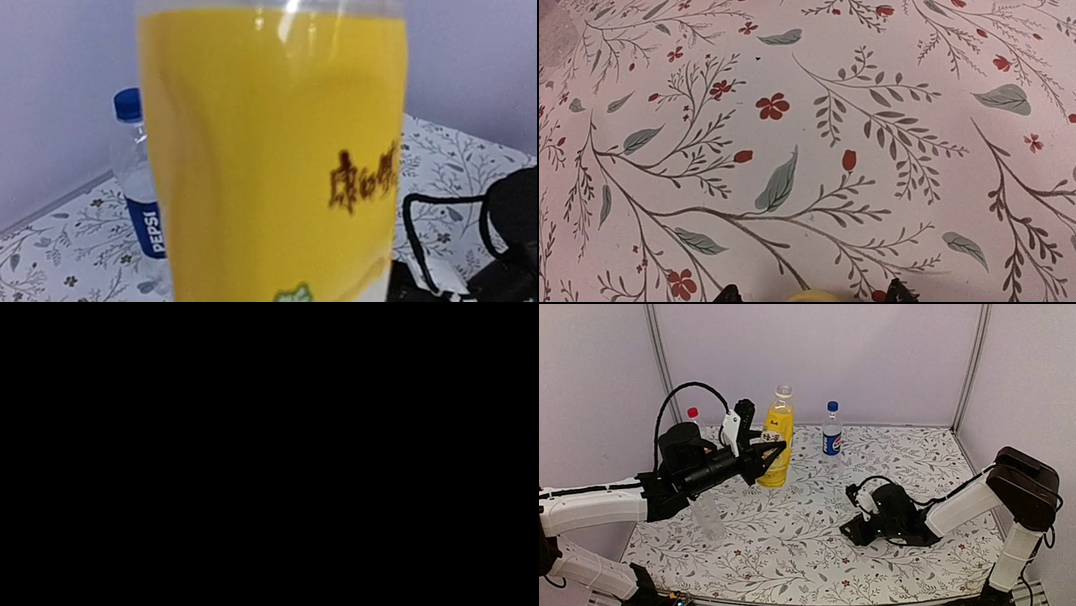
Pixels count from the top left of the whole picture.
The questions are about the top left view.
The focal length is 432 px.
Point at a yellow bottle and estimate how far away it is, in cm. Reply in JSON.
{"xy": [272, 198], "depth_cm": 4.7}
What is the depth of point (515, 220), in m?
0.256
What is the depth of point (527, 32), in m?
0.637
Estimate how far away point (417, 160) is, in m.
0.644
